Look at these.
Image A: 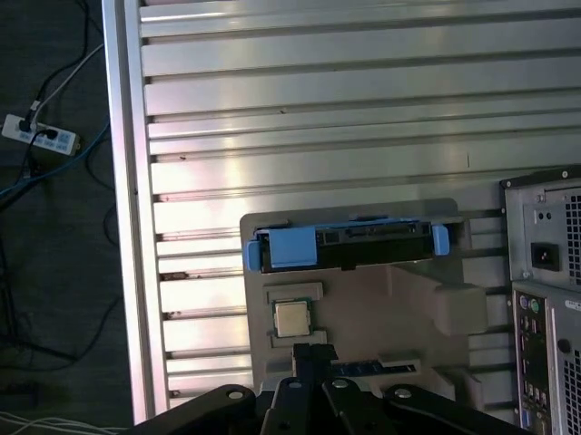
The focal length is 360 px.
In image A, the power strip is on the left.
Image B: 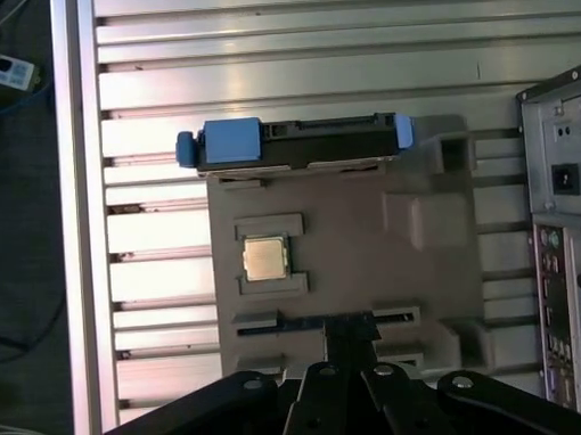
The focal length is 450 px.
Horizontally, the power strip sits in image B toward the left.
